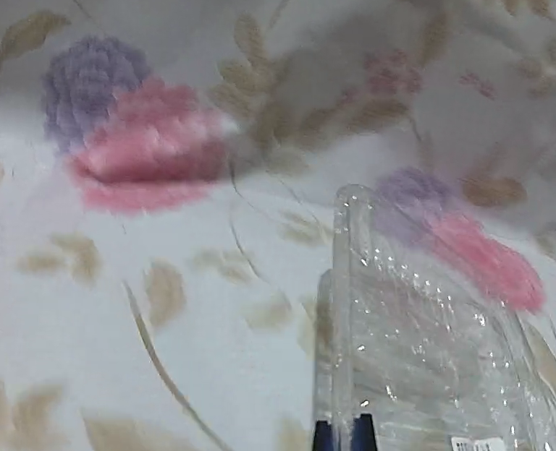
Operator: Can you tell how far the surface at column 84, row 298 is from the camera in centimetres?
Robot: approx. 20.5 cm
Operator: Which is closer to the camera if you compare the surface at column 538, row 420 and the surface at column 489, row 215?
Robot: the surface at column 538, row 420
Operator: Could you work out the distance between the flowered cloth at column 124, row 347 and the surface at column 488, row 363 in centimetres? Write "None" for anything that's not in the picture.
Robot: approx. 18.7 cm
